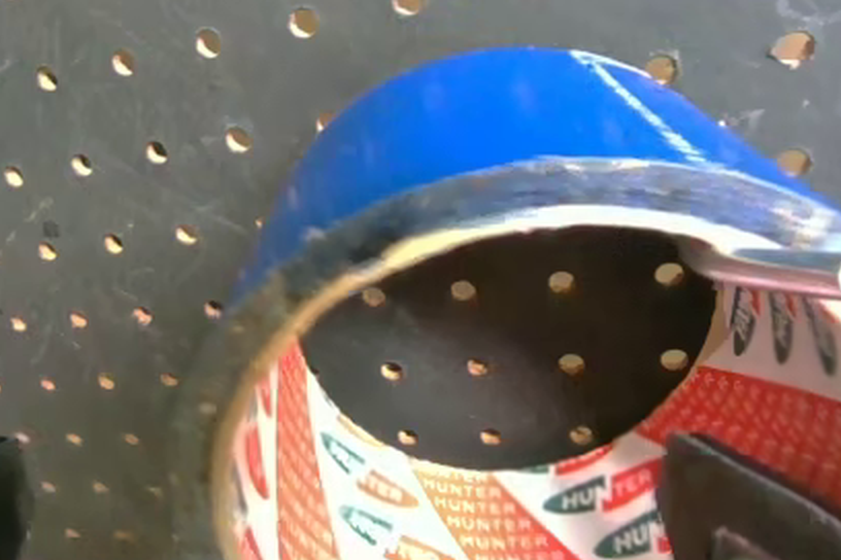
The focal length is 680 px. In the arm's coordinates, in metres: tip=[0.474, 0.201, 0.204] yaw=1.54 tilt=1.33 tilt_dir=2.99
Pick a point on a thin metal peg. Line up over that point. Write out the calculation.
Thin metal peg: at (792, 270)
Where the gripper would land: (346, 445)
Gap right in the picture ~ 0.025 m
Gap up in the picture ~ -0.001 m
Picture right, in the arm's axes = (cos(yaw), sin(yaw)) = (cos(1.54), sin(1.54)) = (0.031, 1.000)
Picture up, in the arm's axes = (-sin(yaw), cos(yaw)) = (-1.000, 0.031)
Move = gap right * picture right + gap up * picture up = 0.025 * (0.031, 1.000) + (-0.001) * (-1.000, 0.031) = (0.002, 0.025) m
Goal = tip + move = (0.474, 0.201) + (0.002, 0.025) = (0.476, 0.226) m
Distance to move = sqrt(0.002**2 + 0.025**2) = 0.025 m
Already lined up (within 0.02 m)? 0.025 >= 0.02, so no
